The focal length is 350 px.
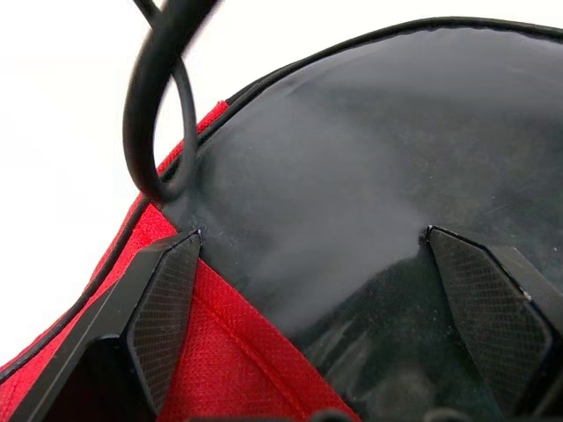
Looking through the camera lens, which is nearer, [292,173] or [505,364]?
[505,364]

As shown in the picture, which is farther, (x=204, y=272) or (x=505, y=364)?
(x=204, y=272)

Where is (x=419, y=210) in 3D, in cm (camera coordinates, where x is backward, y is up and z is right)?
(-10.9, 0.0, 4.5)

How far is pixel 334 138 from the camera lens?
124 millimetres

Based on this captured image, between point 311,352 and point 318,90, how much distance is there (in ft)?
0.31

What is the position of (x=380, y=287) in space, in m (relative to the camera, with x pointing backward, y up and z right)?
(-0.098, -0.022, 0.029)

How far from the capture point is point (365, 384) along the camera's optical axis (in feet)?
0.28

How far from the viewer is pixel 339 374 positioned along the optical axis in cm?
8.6

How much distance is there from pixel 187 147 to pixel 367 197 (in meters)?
0.07

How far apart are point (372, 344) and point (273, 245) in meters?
0.04

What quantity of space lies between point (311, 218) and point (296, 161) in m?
0.02

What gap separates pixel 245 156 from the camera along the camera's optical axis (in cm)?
12.1

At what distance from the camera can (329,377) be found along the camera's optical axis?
87 mm

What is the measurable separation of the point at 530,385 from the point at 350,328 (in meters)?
0.04

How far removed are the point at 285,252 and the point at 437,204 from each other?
51 millimetres

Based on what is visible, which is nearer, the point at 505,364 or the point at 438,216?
the point at 505,364

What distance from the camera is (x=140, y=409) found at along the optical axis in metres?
0.07

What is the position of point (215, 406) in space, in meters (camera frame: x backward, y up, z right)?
(-0.084, -0.048, -0.015)

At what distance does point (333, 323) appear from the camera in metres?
0.09

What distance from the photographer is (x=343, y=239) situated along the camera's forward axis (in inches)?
4.18

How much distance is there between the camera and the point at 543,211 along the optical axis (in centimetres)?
10.3
